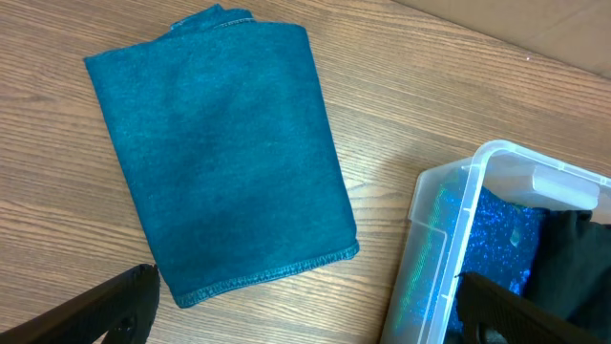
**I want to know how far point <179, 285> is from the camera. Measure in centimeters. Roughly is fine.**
Roughly 33 centimeters

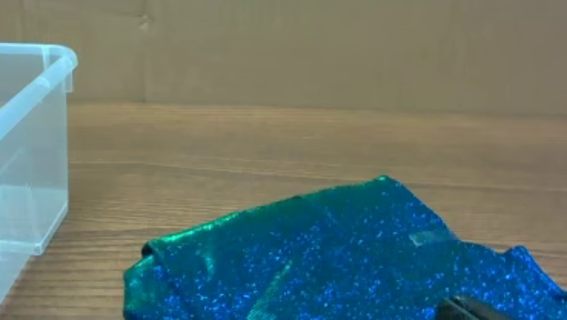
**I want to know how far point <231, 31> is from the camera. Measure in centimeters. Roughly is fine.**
Roughly 59 centimeters

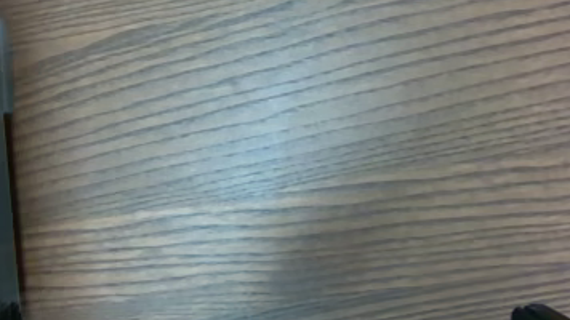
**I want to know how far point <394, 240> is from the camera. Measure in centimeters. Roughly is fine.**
Roughly 33 centimeters

